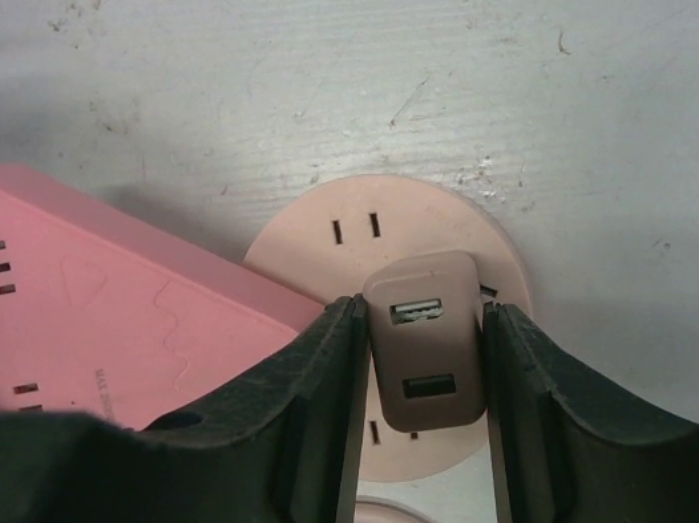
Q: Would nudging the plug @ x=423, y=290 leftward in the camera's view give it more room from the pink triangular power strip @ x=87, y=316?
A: no
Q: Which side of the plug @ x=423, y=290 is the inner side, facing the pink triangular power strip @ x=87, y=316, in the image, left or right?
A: left
